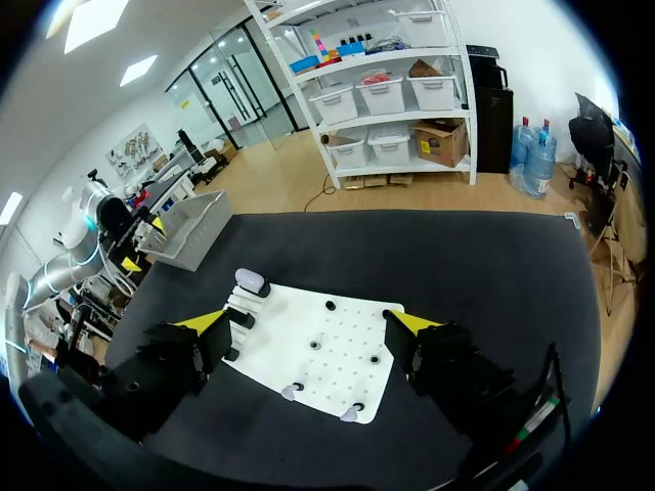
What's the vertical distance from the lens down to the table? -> ~10.7 in
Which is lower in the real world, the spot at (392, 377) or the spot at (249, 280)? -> The spot at (392, 377)
